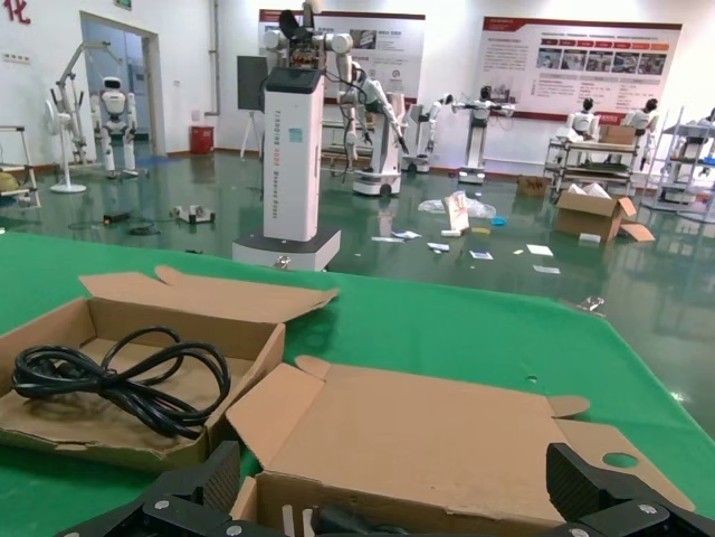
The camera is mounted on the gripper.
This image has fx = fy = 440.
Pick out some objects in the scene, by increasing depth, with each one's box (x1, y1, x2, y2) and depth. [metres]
open brown cardboard box: [227, 357, 693, 537], 0.340 m
coiled black cable: [11, 326, 230, 440], 0.405 m
open brown cardboard box: [0, 266, 337, 471], 0.498 m
white humanoid robot: [232, 1, 352, 271], 2.667 m
metal cart: [0, 125, 40, 208], 4.185 m
open brown cardboard box: [555, 191, 655, 243], 4.616 m
white standing fan: [45, 101, 87, 194], 5.013 m
clear plastic bag: [418, 198, 496, 219], 5.092 m
white humanoid robot: [90, 77, 137, 177], 5.484 m
white humanoid robot: [339, 63, 408, 196], 5.623 m
white humanoid robot: [621, 98, 658, 171], 6.046 m
white humanoid robot: [556, 97, 599, 163], 6.215 m
metal cart: [544, 139, 637, 200], 6.216 m
white poster board: [475, 17, 681, 124], 6.405 m
white poster board: [258, 9, 426, 103], 6.720 m
white humanoid robot: [452, 86, 515, 185], 6.933 m
white humanoid robot: [403, 94, 454, 173], 7.086 m
red box: [190, 126, 214, 154], 7.138 m

